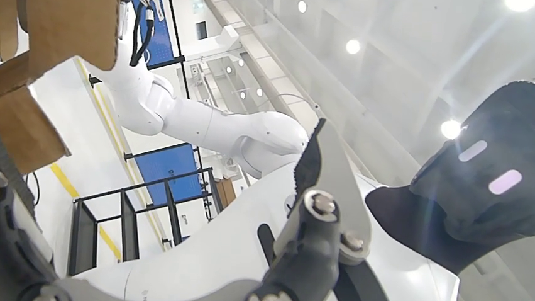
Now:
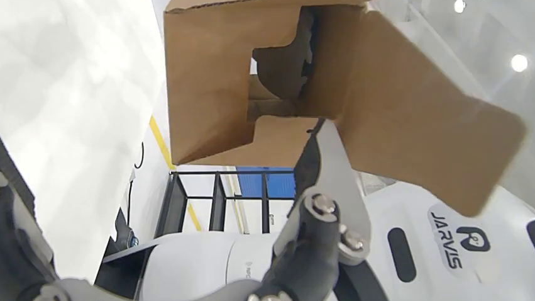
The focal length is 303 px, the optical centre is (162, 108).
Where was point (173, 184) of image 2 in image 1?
[78, 212]
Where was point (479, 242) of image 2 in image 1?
hidden
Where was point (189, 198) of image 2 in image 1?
[98, 222]
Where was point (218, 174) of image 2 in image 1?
[123, 191]
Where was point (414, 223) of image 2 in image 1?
[276, 216]
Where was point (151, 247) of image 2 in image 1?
hidden
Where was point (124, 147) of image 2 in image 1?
out of view
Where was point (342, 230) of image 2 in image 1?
on the gripper
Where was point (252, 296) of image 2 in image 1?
on the gripper
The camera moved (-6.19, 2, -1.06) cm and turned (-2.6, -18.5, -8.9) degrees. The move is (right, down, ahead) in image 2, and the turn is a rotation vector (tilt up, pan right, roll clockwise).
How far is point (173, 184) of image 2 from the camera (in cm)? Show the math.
Same point in image 1: (78, 212)
Lens distortion: small
Without the rotation = (78, 212) rotated by (2.6, 18.5, 8.9) degrees = (165, 187)
Shift in x = 165 - 173 = -8 px, too small to triangulate
Depth by eye ≈ 239.8 cm
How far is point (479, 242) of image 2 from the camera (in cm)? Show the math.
Same point in image 1: hidden, so can't triangulate
Depth by eye ≈ 31.4 cm
